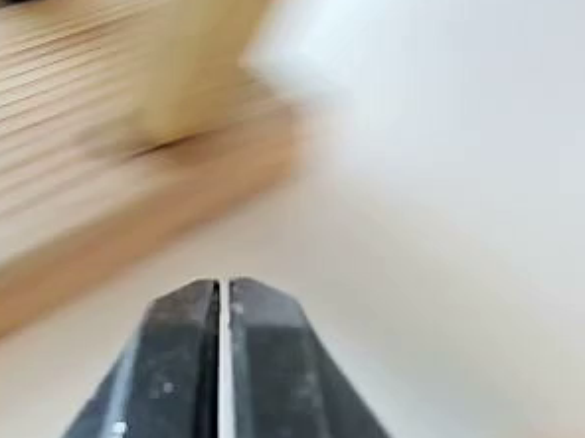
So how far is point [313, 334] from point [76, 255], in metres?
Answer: 0.099 metres
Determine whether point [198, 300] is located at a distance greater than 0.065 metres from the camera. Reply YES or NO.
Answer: YES
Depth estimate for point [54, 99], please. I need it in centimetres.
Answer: 18.5 centimetres
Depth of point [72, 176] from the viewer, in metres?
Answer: 0.165 metres
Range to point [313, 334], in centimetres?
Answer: 7.8 centimetres
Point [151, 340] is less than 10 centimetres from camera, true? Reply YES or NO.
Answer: YES
